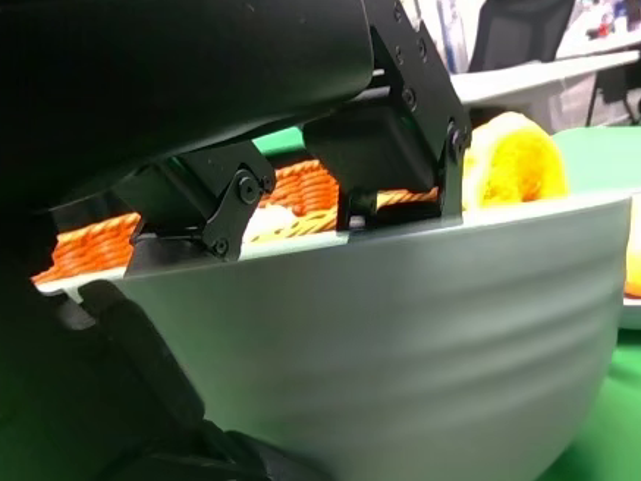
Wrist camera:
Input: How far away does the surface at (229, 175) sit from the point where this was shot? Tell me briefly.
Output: The surface at (229, 175) sits about 0.125 m away.
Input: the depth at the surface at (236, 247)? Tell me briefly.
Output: Somewhere near 0.127 m.
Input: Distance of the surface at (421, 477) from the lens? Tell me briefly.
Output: The camera is 0.140 m from the surface at (421, 477).
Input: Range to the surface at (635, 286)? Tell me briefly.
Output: Approximately 0.304 m.
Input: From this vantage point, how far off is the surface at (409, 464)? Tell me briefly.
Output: Roughly 0.137 m.
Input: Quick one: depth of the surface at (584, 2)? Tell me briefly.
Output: About 2.268 m from the camera.
